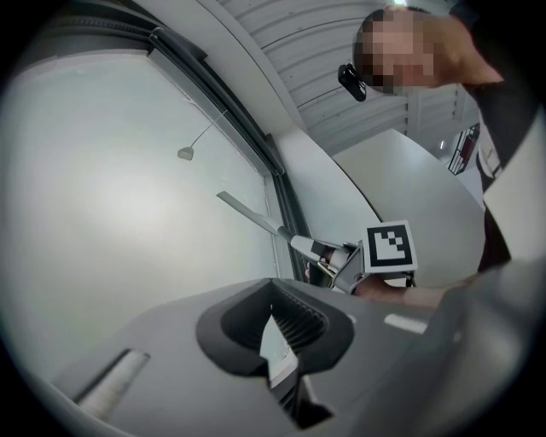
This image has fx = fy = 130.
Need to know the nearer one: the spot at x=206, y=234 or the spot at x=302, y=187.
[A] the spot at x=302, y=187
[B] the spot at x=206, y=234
B
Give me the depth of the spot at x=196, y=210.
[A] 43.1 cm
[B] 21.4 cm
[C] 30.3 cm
B
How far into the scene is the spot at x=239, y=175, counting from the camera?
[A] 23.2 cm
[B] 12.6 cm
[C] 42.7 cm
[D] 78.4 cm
C
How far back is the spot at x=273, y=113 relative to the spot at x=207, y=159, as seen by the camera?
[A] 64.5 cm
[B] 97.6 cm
A
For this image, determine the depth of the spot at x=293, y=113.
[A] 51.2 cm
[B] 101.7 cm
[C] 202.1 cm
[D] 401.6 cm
B
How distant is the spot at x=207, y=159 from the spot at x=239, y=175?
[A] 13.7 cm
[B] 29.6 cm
A
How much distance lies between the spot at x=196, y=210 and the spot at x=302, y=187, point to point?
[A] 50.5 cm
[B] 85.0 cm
A
